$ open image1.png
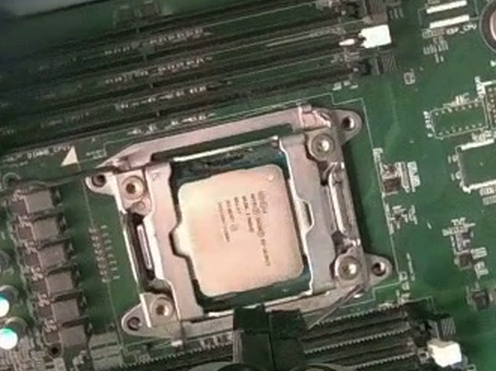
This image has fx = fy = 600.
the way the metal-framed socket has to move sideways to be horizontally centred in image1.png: left.
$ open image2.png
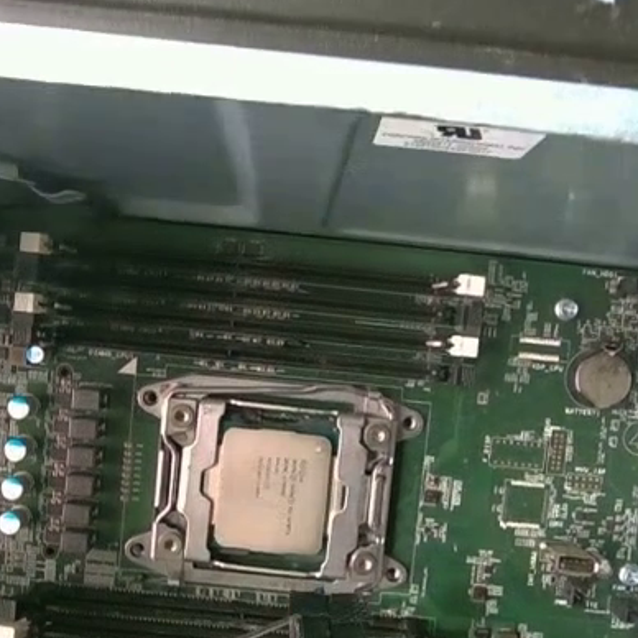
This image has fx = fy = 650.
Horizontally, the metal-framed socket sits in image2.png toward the left.
